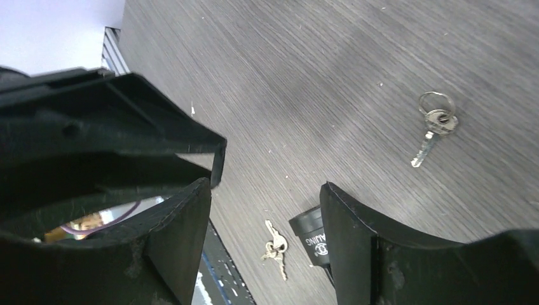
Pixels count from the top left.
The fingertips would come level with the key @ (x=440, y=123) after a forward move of 1.9 in.
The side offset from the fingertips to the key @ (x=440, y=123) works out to 4.6 in right.
